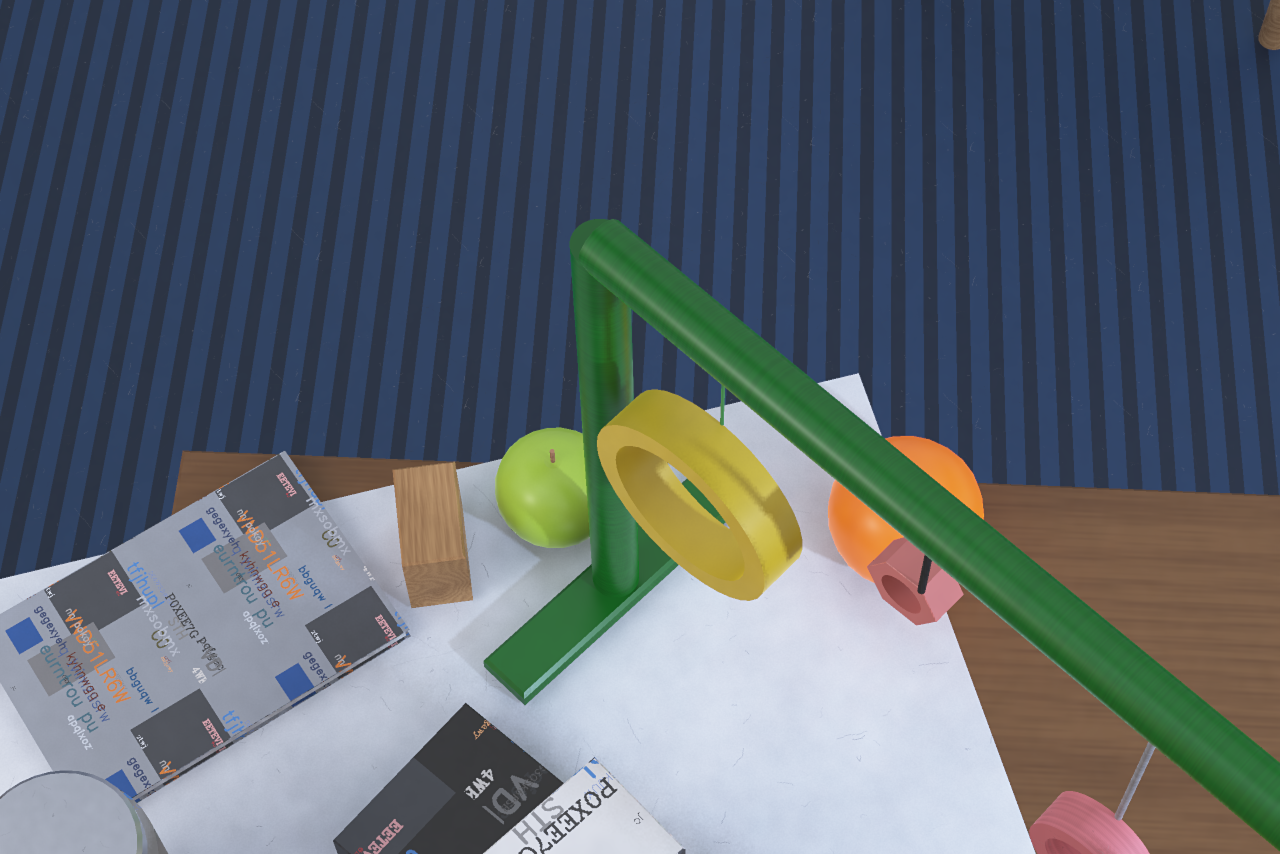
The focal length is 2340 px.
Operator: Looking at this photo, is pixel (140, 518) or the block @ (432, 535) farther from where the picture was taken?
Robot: Pixel (140, 518)
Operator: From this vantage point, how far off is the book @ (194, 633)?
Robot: 1.20m
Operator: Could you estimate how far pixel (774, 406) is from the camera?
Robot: 0.90m
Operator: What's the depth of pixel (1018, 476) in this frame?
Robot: 2.12m
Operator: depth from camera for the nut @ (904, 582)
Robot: 0.94m
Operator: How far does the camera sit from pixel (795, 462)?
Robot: 1.26m
